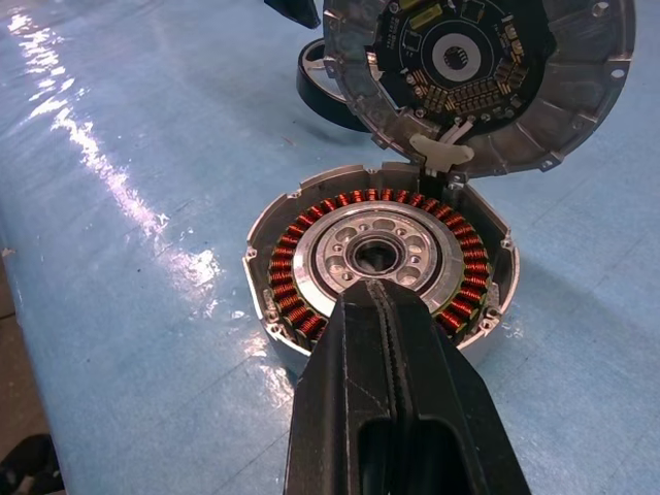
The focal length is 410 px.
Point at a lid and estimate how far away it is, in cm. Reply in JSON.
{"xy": [480, 88], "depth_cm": 13.9}
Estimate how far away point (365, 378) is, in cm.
6.5
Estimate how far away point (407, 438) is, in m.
0.06
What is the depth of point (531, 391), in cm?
14.7
